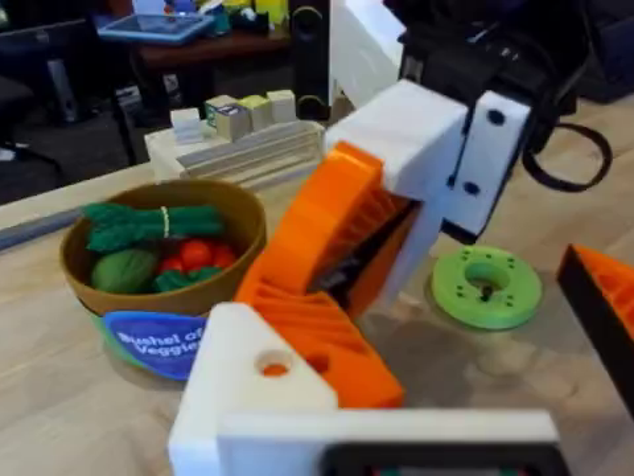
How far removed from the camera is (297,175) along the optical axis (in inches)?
22.83

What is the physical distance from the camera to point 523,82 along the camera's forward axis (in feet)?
0.585

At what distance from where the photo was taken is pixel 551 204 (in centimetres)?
51.8

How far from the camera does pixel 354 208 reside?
159 mm

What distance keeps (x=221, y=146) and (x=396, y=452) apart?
1.628 ft

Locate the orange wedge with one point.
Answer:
(318,343)

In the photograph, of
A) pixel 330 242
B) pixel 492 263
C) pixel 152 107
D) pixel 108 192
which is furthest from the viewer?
pixel 152 107

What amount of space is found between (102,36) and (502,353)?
150.3 cm

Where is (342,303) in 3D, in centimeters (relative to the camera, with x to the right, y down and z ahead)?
(1.0, 2.6, 19.2)

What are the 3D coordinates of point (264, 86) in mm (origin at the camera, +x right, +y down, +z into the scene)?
(-184, -537, 1722)

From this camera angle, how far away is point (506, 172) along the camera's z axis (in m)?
0.201

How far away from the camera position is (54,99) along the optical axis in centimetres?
288.1

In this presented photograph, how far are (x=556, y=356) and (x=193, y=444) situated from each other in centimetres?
33.7

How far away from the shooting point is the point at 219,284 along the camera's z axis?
29.7 cm

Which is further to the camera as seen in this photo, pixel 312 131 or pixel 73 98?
pixel 73 98

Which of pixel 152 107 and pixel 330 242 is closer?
pixel 330 242

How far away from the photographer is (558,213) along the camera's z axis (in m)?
0.504

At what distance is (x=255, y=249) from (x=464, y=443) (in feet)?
0.813
